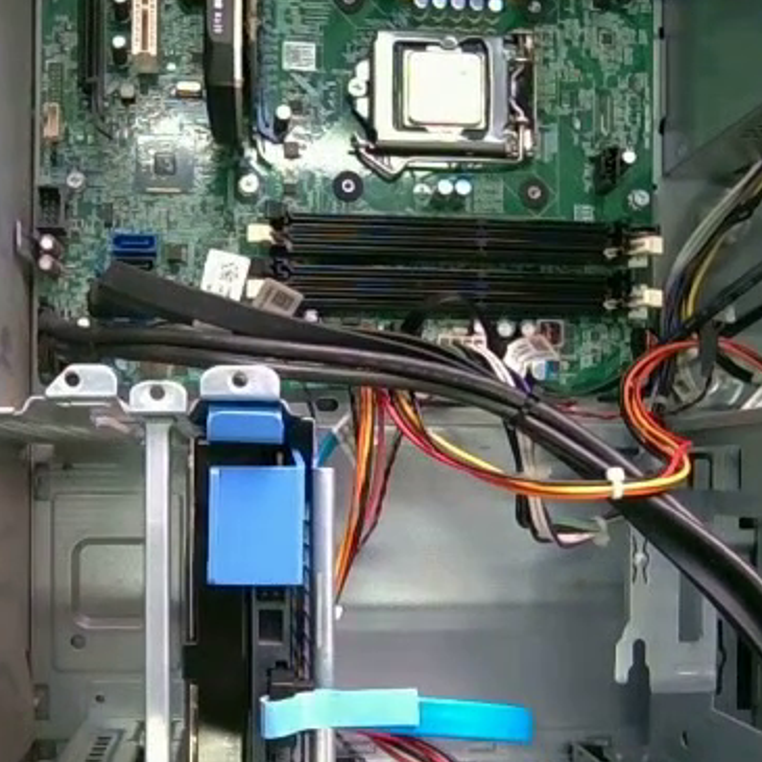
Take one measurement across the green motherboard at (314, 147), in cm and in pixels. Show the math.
Real size ≈ 24.3 cm
Endpoints: (38, 147), (650, 147)
Size in pixels = 650 - 38 = 612 px
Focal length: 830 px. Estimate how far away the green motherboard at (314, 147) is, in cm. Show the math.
Distance from the camera = focal length · real size / size in pixels = 830 · 24.3 / 612 = 33.0 cm
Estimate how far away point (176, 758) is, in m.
0.187
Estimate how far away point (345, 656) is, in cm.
33.9
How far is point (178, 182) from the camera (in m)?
0.318
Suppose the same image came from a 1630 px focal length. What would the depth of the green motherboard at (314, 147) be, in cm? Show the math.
Distance from the camera = focal length · real size / size in pixels = 1630 · 24.3 / 612 = 64.7 cm
